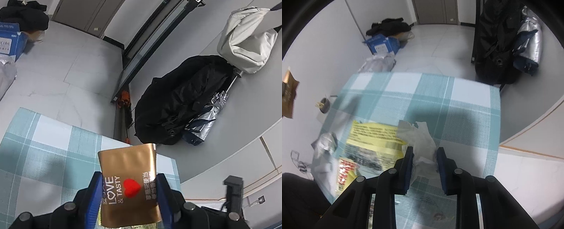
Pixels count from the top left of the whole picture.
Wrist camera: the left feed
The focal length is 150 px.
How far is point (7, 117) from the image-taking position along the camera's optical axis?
58.0cm

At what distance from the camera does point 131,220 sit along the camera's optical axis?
9.7 cm

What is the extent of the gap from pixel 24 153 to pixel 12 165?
0.106 ft

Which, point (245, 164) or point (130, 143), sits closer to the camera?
point (245, 164)

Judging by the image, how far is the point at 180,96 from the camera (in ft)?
1.661

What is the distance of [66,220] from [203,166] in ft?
1.751

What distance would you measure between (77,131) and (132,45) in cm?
195.2

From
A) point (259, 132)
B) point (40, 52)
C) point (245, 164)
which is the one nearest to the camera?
point (259, 132)

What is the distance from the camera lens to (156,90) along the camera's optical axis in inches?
26.45

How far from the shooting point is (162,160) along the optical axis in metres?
0.413

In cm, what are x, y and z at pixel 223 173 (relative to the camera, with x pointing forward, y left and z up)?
(54.4, -35.0, -22.9)

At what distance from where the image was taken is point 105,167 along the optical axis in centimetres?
10.9

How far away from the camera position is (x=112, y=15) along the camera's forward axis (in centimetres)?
189.6

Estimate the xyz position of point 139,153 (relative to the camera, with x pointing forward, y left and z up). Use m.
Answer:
(0.113, 0.001, -0.029)

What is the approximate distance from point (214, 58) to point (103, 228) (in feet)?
2.023

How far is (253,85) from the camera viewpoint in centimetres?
43.3

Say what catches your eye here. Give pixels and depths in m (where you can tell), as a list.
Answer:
- black backpack (181, 102): 0.513 m
- checked tablecloth (33, 159): 0.210 m
- blue box (4, 39)

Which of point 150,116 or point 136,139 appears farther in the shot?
point 136,139
